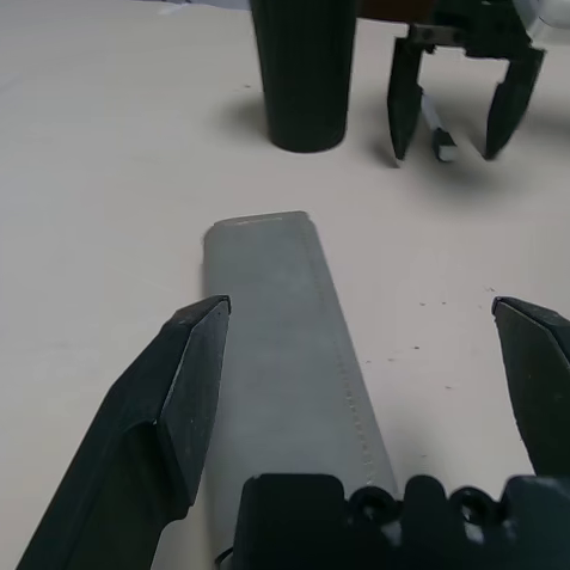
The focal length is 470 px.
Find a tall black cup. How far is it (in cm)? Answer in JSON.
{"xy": [306, 32], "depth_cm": 28.2}
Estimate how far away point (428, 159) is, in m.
0.34
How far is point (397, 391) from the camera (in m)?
0.19
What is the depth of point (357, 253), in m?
0.26
